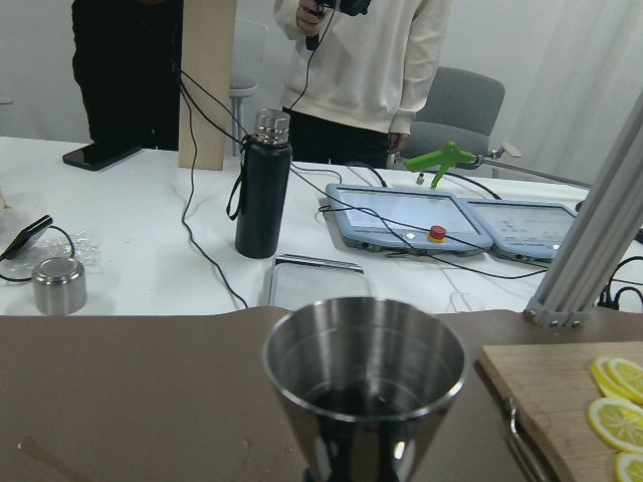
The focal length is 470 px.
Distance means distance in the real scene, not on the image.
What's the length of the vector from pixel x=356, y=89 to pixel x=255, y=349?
106.2 centimetres.
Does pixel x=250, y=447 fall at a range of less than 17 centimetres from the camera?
No.
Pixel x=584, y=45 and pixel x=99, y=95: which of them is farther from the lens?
Pixel x=584, y=45.
